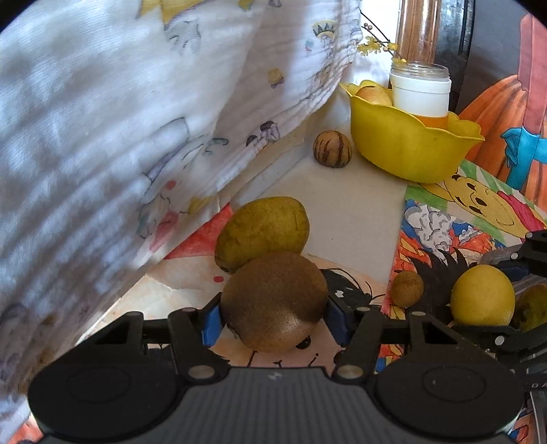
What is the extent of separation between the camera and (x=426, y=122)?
0.821 ft

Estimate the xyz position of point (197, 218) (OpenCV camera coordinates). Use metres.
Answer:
(-0.053, -0.013, 0.166)

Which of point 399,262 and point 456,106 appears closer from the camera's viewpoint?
point 399,262

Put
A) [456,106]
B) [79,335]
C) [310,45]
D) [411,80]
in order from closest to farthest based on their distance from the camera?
1. [79,335]
2. [310,45]
3. [411,80]
4. [456,106]

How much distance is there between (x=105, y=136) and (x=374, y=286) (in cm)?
19.7

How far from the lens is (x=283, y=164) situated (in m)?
0.285

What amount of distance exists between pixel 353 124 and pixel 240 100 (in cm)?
21.4

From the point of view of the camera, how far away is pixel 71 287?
0.217ft

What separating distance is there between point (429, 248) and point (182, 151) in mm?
237

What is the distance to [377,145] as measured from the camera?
0.283 meters

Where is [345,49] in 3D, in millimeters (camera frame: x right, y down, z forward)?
(82, -222, 232)

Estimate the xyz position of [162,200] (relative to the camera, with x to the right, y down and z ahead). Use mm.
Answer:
(-49, -16, 102)

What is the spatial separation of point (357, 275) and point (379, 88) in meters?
0.248

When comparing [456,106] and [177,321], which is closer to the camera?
[177,321]

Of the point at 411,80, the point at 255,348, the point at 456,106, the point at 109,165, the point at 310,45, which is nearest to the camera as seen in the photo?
the point at 109,165

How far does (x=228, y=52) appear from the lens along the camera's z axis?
8.1 centimetres

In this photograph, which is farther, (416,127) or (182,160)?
(416,127)

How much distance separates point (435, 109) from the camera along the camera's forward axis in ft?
0.773

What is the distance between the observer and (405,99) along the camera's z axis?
247 millimetres

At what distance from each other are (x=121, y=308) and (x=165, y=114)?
0.135 meters

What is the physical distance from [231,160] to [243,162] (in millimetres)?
11

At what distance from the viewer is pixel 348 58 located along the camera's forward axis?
25.1cm

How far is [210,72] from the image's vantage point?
7.8 centimetres
